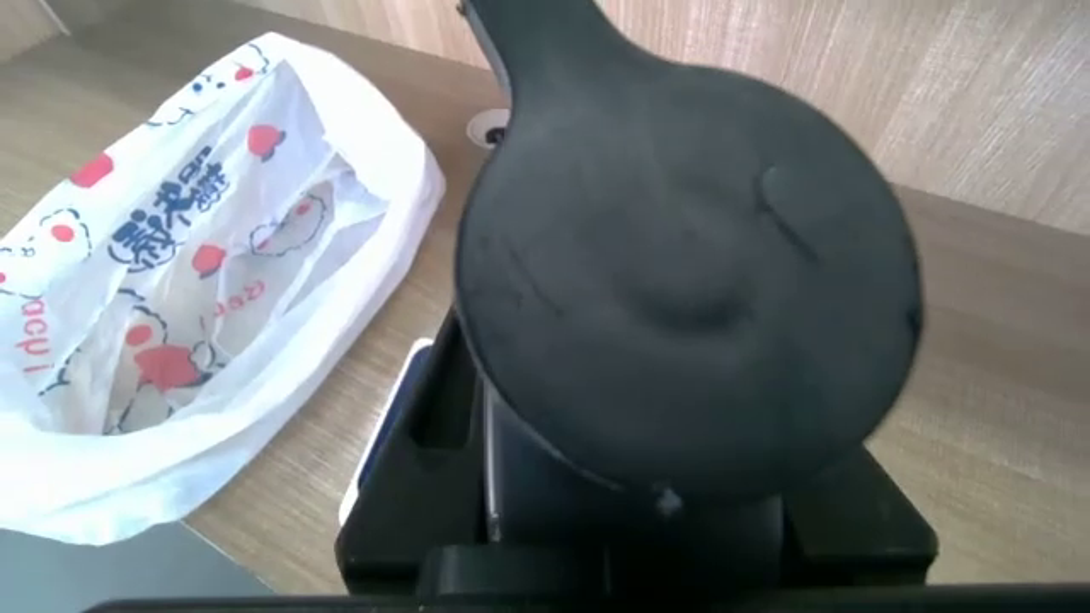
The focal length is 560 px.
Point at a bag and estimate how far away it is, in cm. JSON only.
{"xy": [206, 263], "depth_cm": 42.9}
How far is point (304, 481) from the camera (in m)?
0.342
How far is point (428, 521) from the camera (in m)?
0.074
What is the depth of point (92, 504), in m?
0.305
